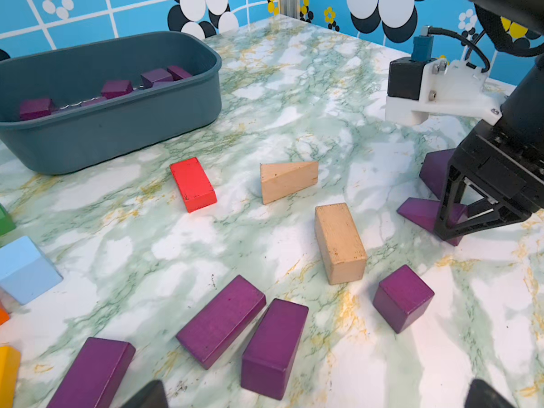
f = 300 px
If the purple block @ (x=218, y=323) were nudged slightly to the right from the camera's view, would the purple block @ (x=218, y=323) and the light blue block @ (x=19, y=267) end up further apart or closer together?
further apart
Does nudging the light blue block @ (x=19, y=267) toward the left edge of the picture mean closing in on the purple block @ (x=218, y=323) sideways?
no
